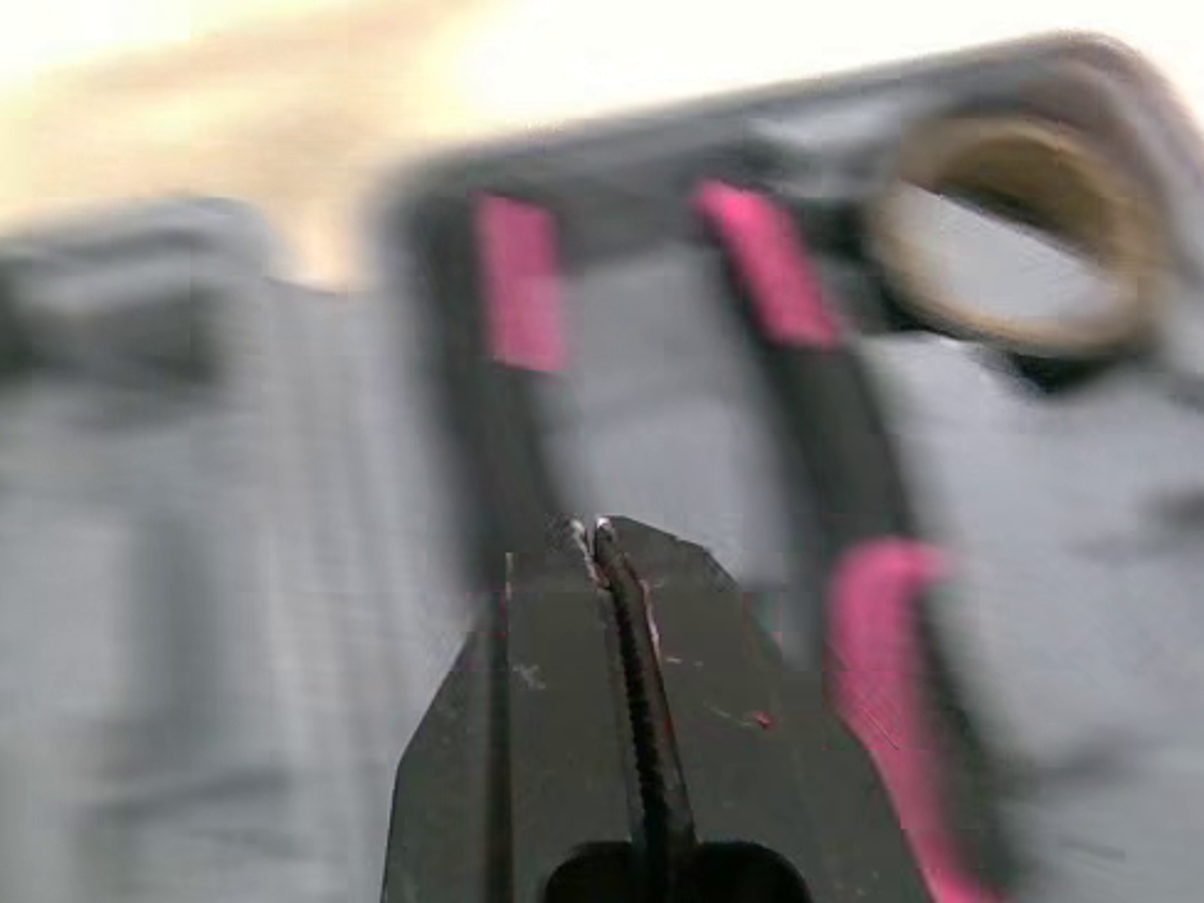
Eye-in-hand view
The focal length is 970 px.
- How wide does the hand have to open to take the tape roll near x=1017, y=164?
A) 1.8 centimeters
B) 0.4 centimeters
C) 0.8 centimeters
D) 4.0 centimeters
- D
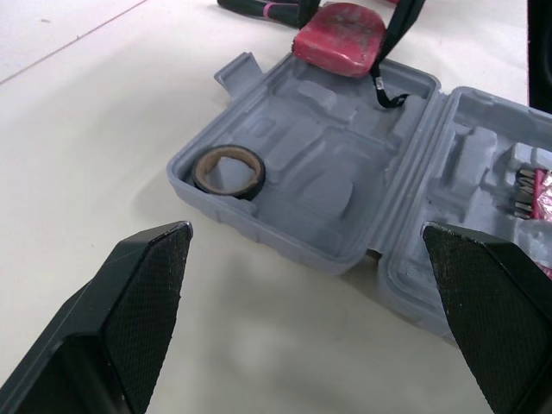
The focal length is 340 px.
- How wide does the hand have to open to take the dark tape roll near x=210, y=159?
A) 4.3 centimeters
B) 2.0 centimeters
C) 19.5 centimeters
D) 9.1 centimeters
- A
